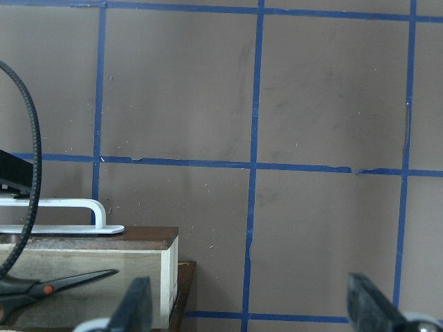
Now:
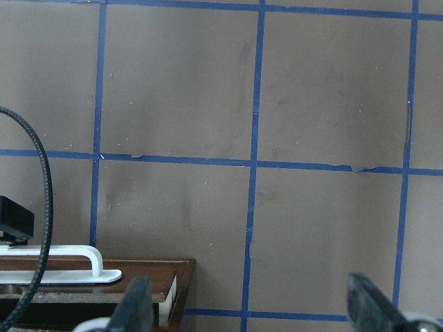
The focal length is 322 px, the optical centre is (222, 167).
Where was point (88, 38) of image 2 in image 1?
[88, 42]
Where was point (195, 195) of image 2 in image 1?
[195, 197]
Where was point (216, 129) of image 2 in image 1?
[215, 132]
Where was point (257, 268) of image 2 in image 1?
[258, 269]
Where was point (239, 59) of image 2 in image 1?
[239, 61]
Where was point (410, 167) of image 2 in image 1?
[410, 168]
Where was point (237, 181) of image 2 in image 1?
[237, 183]
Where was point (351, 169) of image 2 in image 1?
[350, 171]
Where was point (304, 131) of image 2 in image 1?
[304, 133]
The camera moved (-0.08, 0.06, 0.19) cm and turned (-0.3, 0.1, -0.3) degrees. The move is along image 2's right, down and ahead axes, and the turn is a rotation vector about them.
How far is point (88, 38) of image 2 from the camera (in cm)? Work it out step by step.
Match in image 1: (88, 42)
Lens distortion: small
Without the rotation = (88, 42) rotated by (0.3, -0.1, 0.3) degrees = (88, 39)
Disparity in y = 39 - 38 = 1 px, too small to triangulate
Estimated depth ≈ 49.2 cm
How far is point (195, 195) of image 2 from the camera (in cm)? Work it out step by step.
Match in image 1: (195, 197)
Lens distortion: small
Without the rotation = (195, 197) rotated by (0.3, -0.1, 0.3) degrees = (194, 195)
Disparity in x = 194 - 195 = -1 px, too small to triangulate
Estimated depth ≈ 50.1 cm
